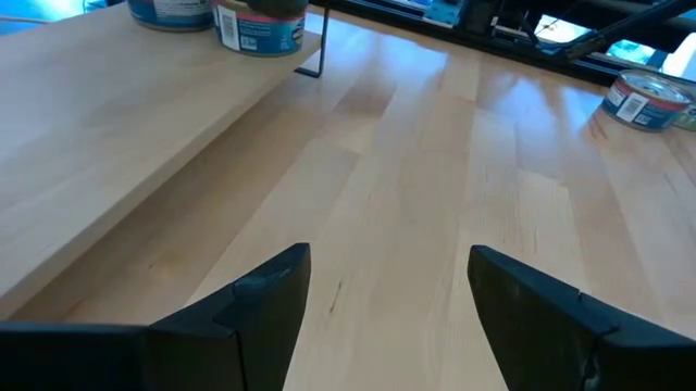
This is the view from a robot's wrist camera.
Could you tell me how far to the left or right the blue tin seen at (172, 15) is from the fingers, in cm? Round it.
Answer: Left by 17 centimetres
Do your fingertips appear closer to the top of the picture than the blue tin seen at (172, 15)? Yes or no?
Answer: No
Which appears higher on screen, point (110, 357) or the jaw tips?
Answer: The jaw tips
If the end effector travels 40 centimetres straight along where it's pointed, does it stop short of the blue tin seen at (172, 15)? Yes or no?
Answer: No
